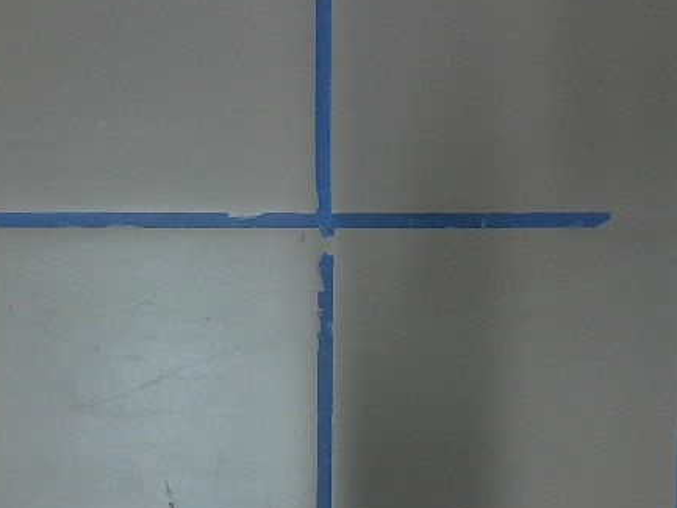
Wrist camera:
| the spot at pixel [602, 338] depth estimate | 48.3 cm |
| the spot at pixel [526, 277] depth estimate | 47.9 cm |
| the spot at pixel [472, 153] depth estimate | 47.1 cm |
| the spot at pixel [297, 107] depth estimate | 46.7 cm |
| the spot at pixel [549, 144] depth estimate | 47.0 cm |
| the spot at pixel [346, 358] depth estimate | 48.3 cm |
